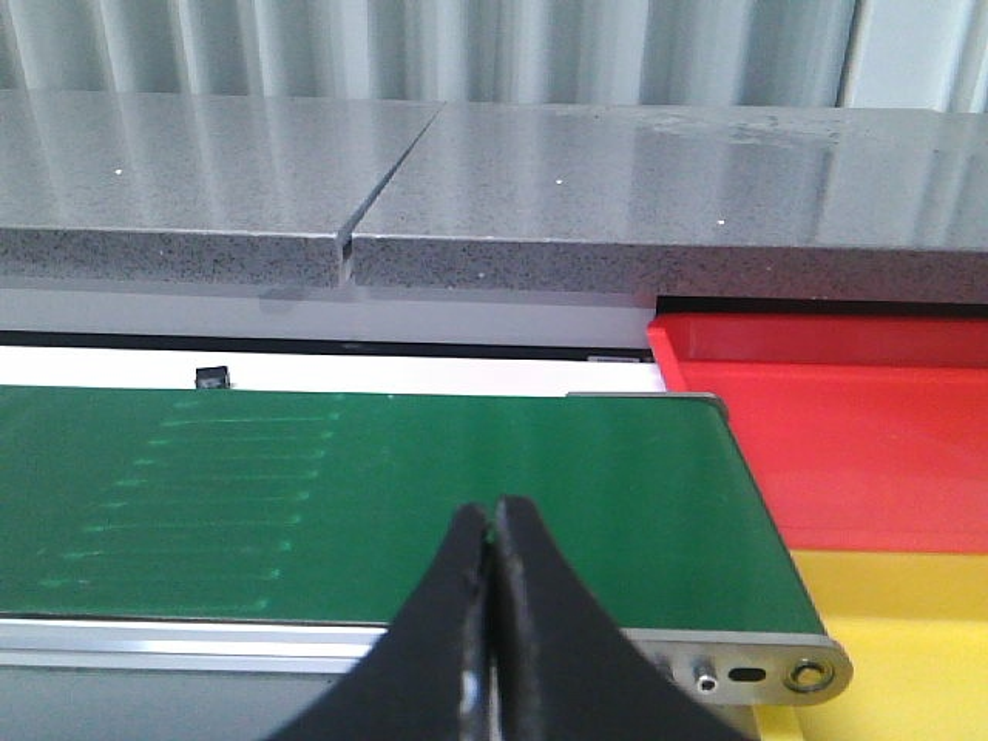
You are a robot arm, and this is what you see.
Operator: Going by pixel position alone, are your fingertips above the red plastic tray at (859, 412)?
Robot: No.
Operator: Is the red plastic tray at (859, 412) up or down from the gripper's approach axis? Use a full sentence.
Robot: In the gripper frame, the vertical direction toward the red plastic tray at (859, 412) is down.
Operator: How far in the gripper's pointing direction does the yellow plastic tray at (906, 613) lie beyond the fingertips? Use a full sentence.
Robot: Moving straight along its axis, the tool tip reaches the level of the yellow plastic tray at (906, 613) after 0.177 m.
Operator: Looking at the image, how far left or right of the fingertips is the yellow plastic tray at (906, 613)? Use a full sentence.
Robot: The arm's lateral step to align the jaws with the yellow plastic tray at (906, 613) is 0.178 m to the right.
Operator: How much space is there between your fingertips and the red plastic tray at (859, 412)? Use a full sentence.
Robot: The distance from the fingertips to the red plastic tray at (859, 412) is 0.449 m.
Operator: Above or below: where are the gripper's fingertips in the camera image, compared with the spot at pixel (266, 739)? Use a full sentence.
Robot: In the camera image, the gripper's fingertips are above the spot at pixel (266, 739).
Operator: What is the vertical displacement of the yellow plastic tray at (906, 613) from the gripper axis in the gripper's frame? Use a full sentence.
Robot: In the tool frame, the up-or-down offset from the tool line to the yellow plastic tray at (906, 613) is 0.153 m down.
